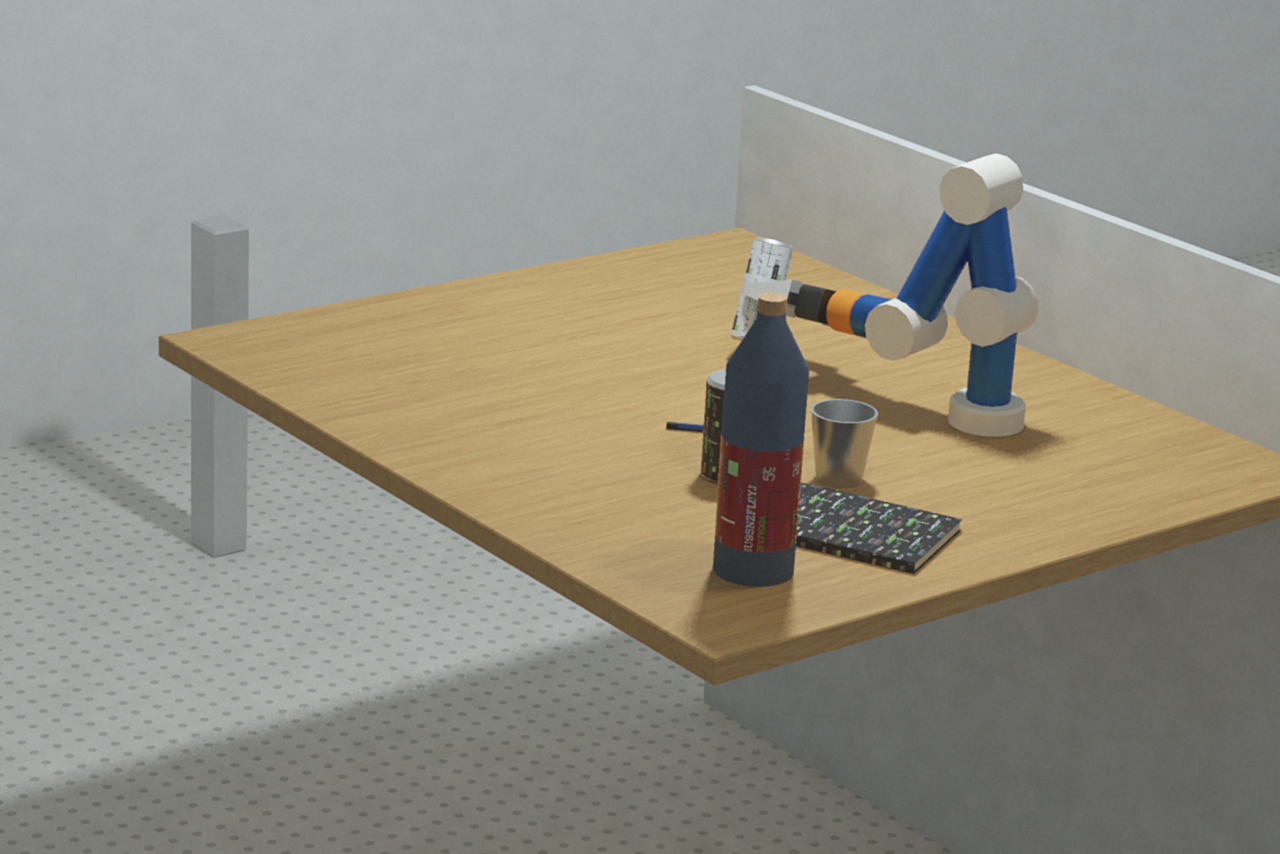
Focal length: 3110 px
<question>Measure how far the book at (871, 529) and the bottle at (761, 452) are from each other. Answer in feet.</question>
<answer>Around 0.8 feet.</answer>
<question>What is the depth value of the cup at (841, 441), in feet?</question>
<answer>Around 11.7 feet.</answer>
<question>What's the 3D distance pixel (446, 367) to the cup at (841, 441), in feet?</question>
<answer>Around 1.9 feet.</answer>
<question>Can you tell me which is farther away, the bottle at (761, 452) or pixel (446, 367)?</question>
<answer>Pixel (446, 367).</answer>
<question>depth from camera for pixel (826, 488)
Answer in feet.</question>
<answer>Around 11.6 feet.</answer>
